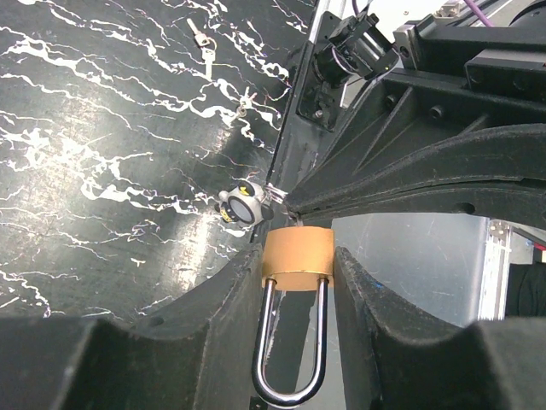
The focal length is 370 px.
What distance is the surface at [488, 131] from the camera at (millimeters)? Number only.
117
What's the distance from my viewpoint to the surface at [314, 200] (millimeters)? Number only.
168
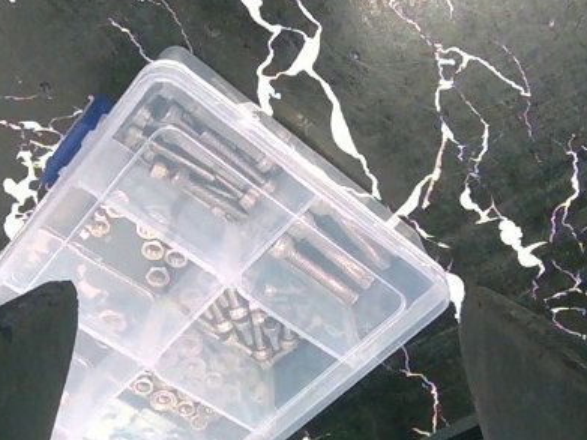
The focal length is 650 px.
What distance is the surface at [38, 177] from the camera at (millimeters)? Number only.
251
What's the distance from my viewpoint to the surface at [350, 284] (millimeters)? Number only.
233
